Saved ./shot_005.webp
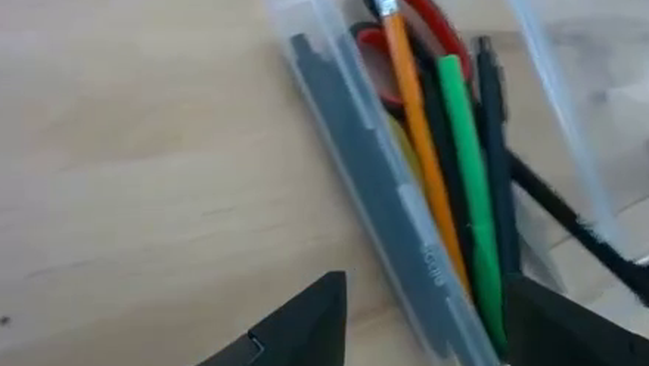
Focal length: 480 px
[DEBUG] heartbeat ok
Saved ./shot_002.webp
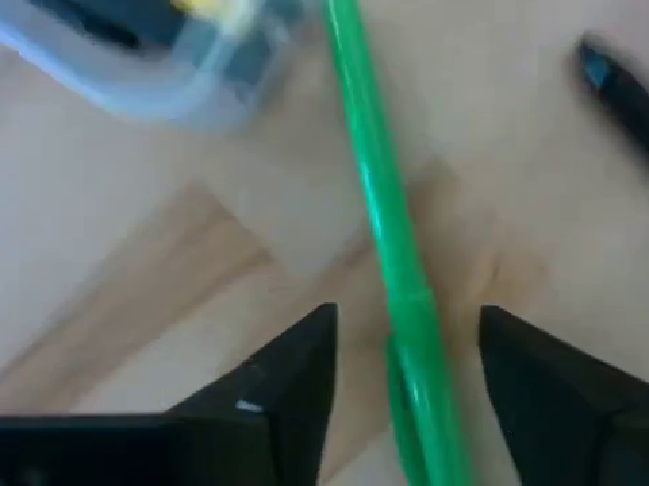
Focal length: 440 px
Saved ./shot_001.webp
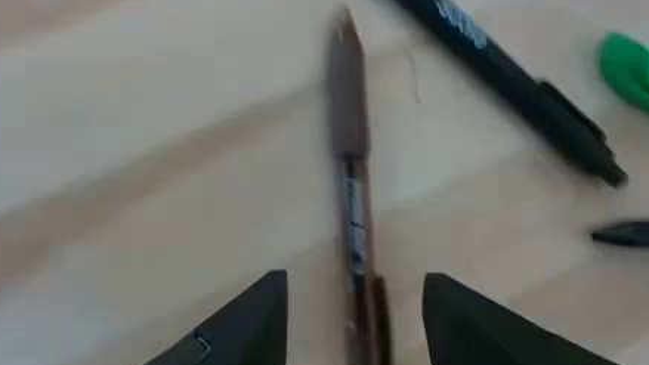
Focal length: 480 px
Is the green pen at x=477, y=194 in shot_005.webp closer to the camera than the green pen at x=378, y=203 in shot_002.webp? no
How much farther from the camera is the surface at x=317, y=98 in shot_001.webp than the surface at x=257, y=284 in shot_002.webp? 2.7 cm
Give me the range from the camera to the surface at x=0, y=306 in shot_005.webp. 13.6 cm
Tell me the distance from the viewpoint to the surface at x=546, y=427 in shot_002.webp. 6.9 cm
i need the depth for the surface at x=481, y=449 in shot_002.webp 11.3 cm
